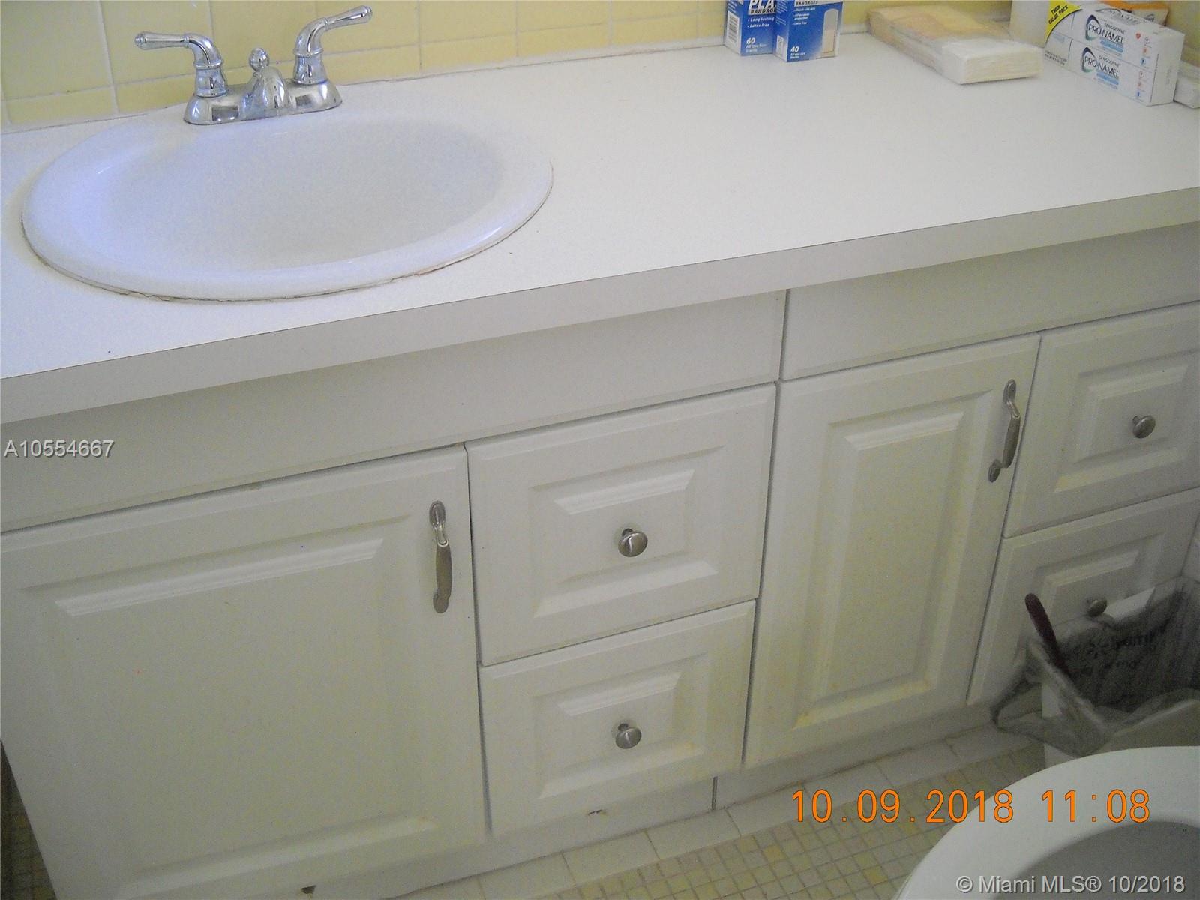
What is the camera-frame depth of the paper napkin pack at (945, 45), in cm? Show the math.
Edges: (873, 10), (1038, 75)
Real size across the line of sight ≈ 20.9 cm
Size in pixels = sqrt((1038 - 873)^2 + (75 - 10)^2) = 177 px
Focal length ≈ 1320 px
Depth = focal length * real size / size in pixels = 1320 * 20.9 / 177 = 155.9 cm
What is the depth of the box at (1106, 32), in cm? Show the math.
Edges: (1045, 36), (1184, 36)
Real size across the line of sight ≈ 15.2 cm
Size in pixels = 1184 - 1045 = 139 px
Depth = focal length * real size / size in pixels = 1320 * 15.2 / 139 = 144.3 cm
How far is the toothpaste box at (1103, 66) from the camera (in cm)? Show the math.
Edges: (1046, 52), (1181, 44)
Real size across the line of sight ≈ 15.0 cm
Size in pixels = sqrt((1181 - 1046)^2 + (52 - 44)^2) = 135 px
Depth = focal length * real size / size in pixels = 1320 * 15.0 / 135 = 146.7 cm
